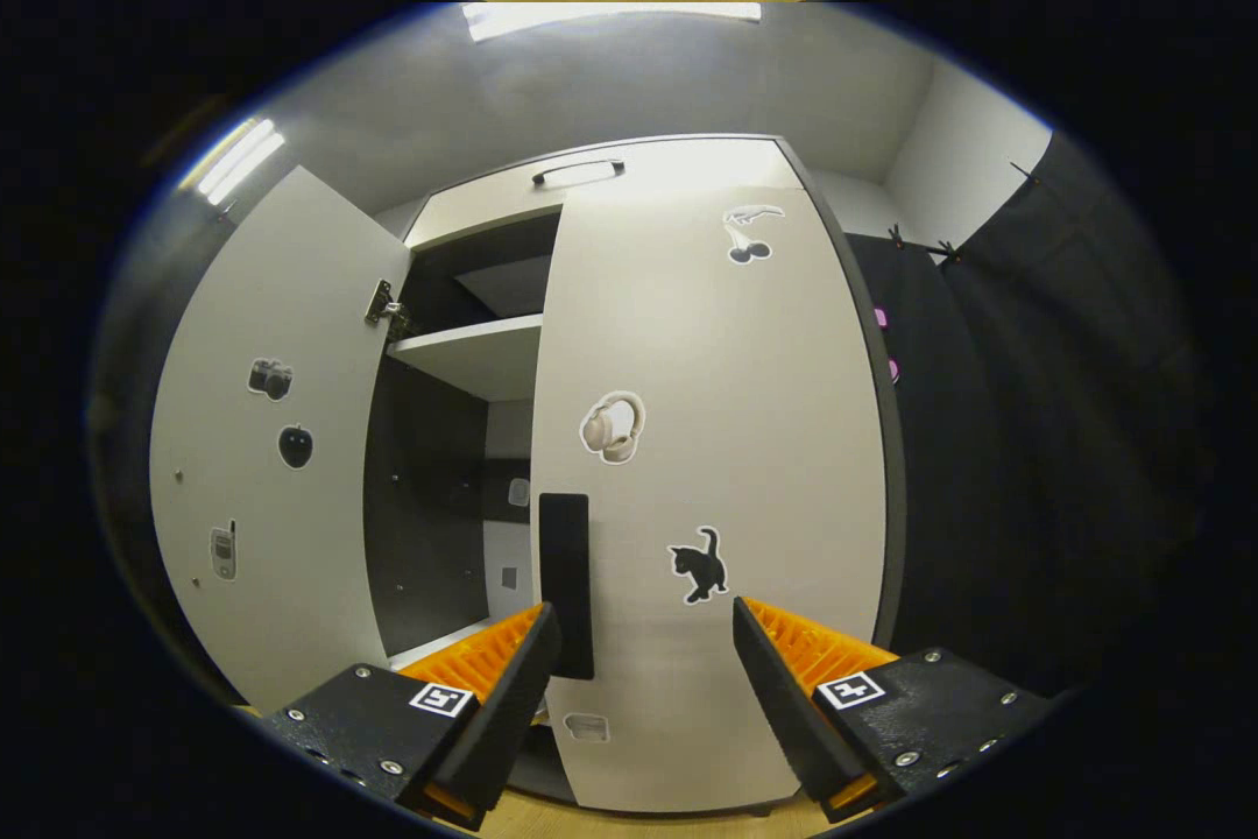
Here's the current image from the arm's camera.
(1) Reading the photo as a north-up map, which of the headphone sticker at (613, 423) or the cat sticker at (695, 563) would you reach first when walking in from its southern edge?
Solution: The cat sticker.
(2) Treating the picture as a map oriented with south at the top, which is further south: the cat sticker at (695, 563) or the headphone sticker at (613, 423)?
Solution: The headphone sticker.
